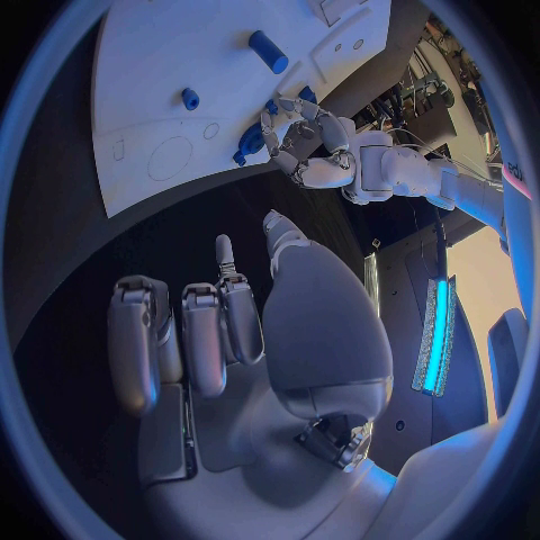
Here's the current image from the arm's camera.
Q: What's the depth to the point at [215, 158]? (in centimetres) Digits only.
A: 22.6
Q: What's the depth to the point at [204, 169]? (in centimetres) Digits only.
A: 23.1
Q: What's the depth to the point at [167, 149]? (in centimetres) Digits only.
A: 13.6
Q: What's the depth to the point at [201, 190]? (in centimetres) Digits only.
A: 30.9
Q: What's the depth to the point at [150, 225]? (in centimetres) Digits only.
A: 22.7
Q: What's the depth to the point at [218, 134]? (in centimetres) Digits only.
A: 18.1
